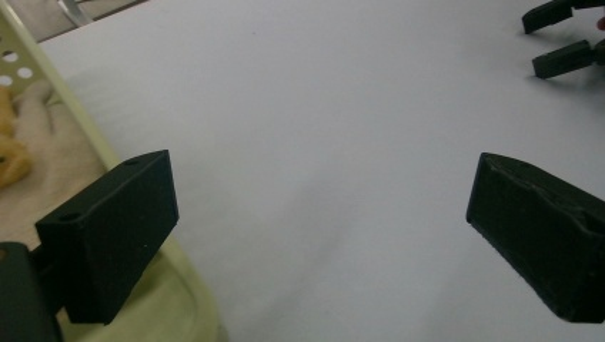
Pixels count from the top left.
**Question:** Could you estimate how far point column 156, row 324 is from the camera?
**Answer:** about 0.172 metres

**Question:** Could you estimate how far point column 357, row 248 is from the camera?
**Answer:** about 0.204 metres

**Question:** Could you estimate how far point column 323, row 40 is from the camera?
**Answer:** about 0.326 metres

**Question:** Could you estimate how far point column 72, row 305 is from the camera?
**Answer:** about 0.062 metres

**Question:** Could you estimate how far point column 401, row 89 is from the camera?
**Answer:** about 0.288 metres

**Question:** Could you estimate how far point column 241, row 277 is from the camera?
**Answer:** about 0.191 metres

